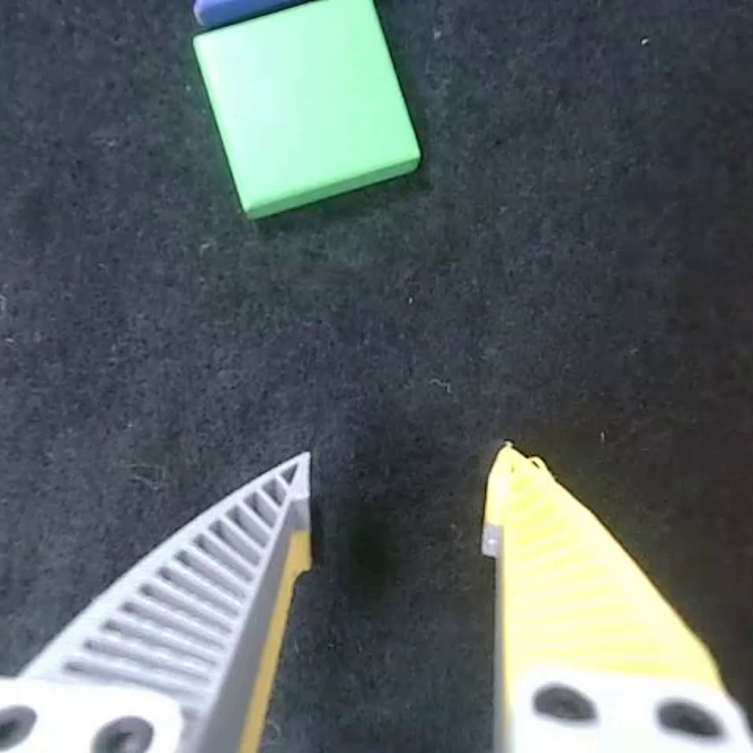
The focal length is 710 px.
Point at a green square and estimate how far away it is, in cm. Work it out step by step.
Location: (305, 105)
Edges: (220, 129), (395, 75)
Size in pixels = sqrt((395 - 220)**2 + (129 - 75)**2) = 183 px
Real size ~ 3.8 cm
Depth = focal length * real size / size in pixels = 710 * 3.8 / 183 = 14.7 cm
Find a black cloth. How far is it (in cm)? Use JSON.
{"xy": [654, 236], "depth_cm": 15.5}
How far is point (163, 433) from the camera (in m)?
0.156
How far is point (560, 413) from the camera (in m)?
0.153
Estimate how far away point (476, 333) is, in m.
0.155
